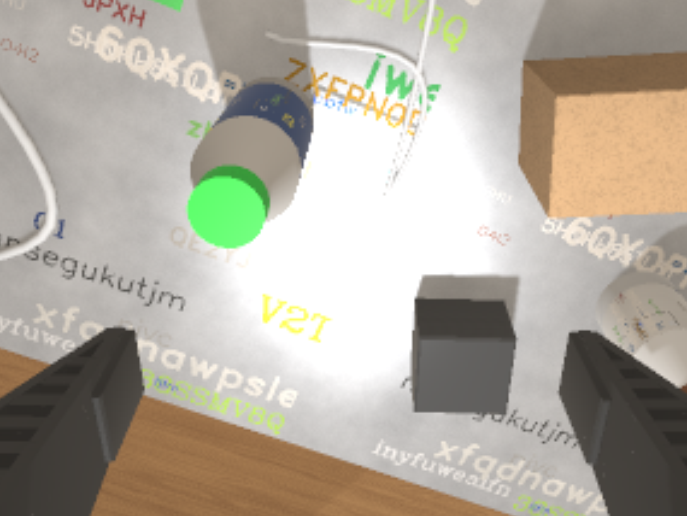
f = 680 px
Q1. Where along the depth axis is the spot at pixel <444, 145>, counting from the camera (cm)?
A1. 37.9 centimeters

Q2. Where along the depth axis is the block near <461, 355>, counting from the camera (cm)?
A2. 39.0 centimeters

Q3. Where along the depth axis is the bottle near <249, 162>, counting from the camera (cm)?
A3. 27.2 centimeters

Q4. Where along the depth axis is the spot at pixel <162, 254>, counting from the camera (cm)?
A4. 41.9 centimeters

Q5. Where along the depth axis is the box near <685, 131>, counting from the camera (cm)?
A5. 29.2 centimeters

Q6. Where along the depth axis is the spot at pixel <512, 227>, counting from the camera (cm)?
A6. 40.0 centimeters

